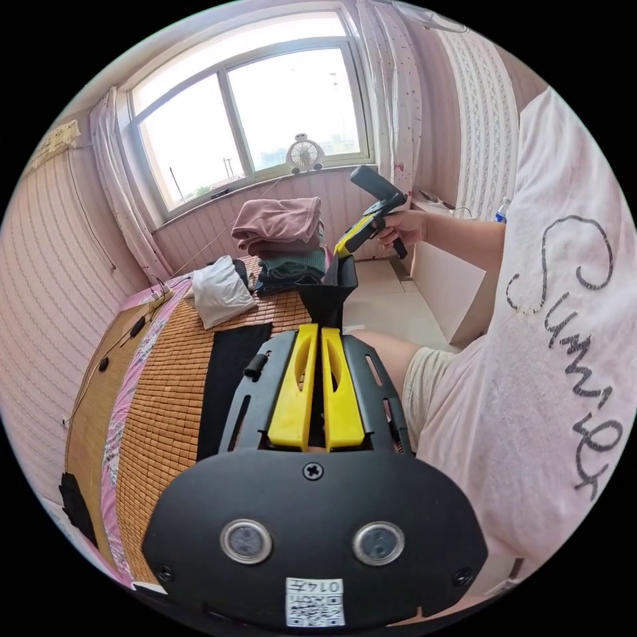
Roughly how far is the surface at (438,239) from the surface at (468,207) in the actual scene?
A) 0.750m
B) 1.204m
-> A)
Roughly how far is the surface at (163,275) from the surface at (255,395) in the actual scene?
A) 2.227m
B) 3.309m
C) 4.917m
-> A)
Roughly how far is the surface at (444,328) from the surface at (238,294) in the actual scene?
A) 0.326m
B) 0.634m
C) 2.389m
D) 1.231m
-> D)
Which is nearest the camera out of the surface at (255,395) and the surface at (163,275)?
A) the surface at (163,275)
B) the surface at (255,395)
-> B)
